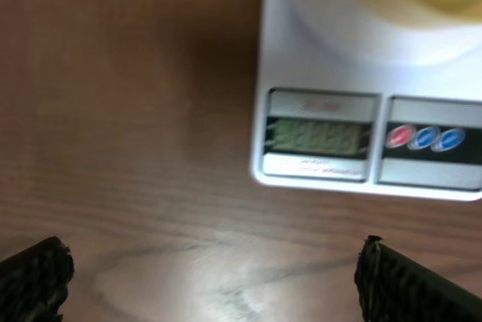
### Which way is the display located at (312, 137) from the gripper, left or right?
For the display located at (312, 137), it's right.

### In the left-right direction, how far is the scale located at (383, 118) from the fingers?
10.1 cm to the right.

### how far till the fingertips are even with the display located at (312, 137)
10.4 cm more.

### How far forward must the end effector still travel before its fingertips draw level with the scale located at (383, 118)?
Estimated 10.5 cm.

